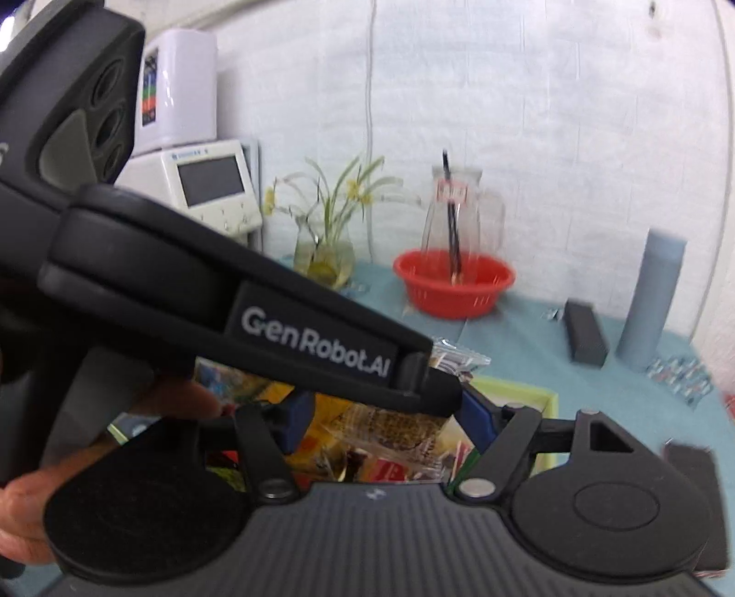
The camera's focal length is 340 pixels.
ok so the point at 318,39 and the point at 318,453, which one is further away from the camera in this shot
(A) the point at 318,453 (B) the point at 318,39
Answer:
B
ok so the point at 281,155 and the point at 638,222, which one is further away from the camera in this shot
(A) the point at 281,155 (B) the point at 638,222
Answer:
A
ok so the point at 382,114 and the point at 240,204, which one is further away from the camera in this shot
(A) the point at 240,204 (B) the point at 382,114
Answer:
A
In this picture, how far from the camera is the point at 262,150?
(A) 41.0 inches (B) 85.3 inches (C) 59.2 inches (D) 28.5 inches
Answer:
D
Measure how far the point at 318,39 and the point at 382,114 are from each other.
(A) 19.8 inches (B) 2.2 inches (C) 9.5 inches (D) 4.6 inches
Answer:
C
